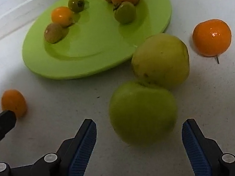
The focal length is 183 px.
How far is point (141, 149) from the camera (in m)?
0.14
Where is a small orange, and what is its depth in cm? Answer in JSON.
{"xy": [14, 103], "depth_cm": 15.8}
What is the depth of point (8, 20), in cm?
28.9
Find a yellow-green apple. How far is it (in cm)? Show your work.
Pixel: (160, 61)
Edges: (133, 53), (189, 66)
Apparent size = √((189 - 133)² + (66 - 53)²) = 57 px
Physical size ≈ 4.7 cm
Distance from the camera = focal length · physical size / apparent size = 183 · 4.7 / 57 = 15.1 cm
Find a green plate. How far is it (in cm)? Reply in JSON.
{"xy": [92, 59], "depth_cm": 19.0}
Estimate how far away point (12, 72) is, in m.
0.23
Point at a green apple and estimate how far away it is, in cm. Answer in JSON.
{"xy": [143, 112], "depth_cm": 11.1}
